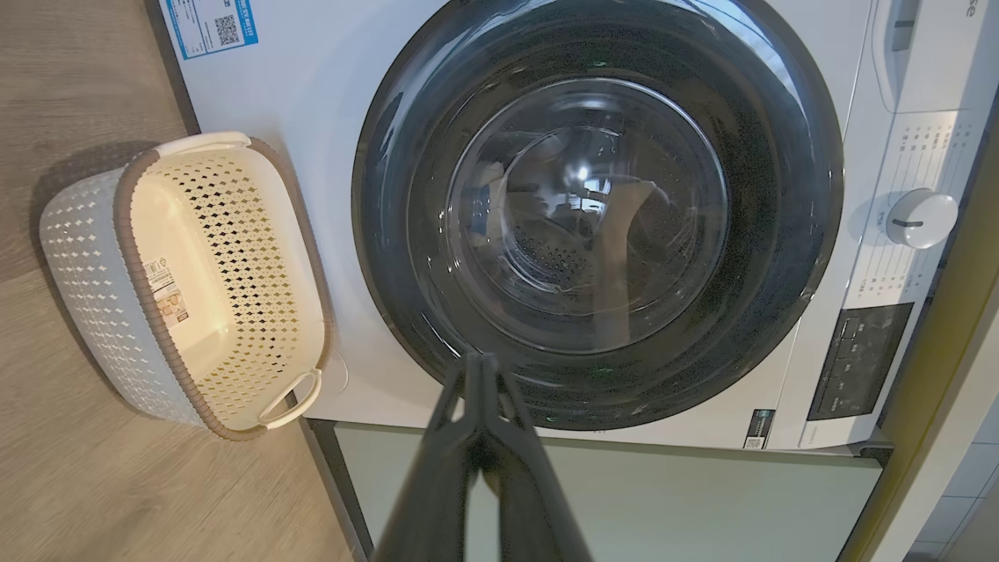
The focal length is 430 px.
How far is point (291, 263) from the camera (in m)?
0.543
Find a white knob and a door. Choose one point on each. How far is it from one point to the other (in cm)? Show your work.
White knob: at (917, 218), depth ≈ 36.9 cm
Door: at (597, 212), depth ≈ 46.0 cm
Difference in the image plane ≈ 27.2 cm
Depth difference = 46.0 - 36.9 = 9.1 cm
Total distance = sqrt(difference in the image plane^2 + depth difference^2) = sqrt(27.2^2 + 9.1^2) = 28.7 cm
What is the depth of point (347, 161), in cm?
48.1
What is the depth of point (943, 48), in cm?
32.7
